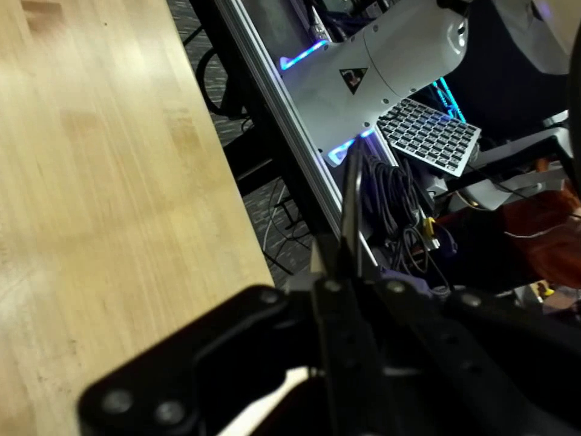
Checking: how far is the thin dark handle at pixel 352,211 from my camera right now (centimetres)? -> approximately 15.6 cm
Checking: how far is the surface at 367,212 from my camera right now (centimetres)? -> approximately 73.0 cm
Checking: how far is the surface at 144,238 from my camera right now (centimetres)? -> approximately 25.1 cm
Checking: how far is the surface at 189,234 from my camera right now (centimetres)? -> approximately 27.9 cm
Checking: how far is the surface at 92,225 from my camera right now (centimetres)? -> approximately 22.8 cm
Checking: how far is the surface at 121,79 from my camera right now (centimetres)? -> approximately 28.5 cm
